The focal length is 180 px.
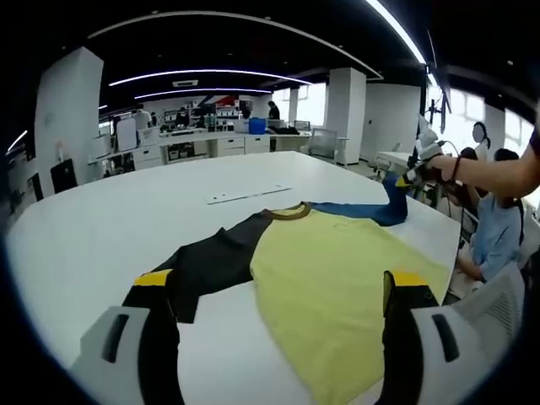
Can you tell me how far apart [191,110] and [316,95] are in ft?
14.496

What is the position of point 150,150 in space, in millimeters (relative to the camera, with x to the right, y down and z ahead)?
(-1568, -584, 1726)

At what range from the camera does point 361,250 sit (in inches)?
13.31

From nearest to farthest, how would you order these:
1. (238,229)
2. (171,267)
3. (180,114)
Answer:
1. (171,267)
2. (238,229)
3. (180,114)

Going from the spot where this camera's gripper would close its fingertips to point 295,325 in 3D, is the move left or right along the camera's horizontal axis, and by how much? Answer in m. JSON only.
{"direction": "right", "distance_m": 0.026}

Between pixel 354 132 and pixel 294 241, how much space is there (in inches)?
188.37

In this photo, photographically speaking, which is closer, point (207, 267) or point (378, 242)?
point (207, 267)

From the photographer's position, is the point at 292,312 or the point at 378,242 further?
the point at 378,242

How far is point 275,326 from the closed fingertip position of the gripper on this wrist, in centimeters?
13.4

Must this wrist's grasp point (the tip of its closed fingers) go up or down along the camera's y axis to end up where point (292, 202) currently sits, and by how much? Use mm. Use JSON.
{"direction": "up", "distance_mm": 39}

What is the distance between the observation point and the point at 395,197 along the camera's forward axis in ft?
1.526

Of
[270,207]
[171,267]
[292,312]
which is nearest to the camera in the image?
[292,312]

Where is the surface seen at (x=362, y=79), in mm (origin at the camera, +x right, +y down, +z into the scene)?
(2356, -3306, 3755)

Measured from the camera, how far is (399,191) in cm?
45.2

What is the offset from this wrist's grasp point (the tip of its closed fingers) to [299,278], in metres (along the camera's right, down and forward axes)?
(0.037, 0.082, 0.145)

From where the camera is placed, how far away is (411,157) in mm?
795

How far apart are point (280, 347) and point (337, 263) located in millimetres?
189

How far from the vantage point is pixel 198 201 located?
1.655 feet

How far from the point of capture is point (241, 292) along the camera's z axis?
0.786ft

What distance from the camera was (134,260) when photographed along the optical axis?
0.253 m

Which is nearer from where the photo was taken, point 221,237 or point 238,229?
point 221,237

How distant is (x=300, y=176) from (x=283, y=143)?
3.070m

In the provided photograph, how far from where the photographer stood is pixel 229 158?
3.351 feet

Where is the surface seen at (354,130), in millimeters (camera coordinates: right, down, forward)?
(2066, -1824, 4244)

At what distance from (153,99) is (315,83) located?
20.123ft

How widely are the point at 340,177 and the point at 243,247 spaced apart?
0.615 meters

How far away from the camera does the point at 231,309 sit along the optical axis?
0.210 meters
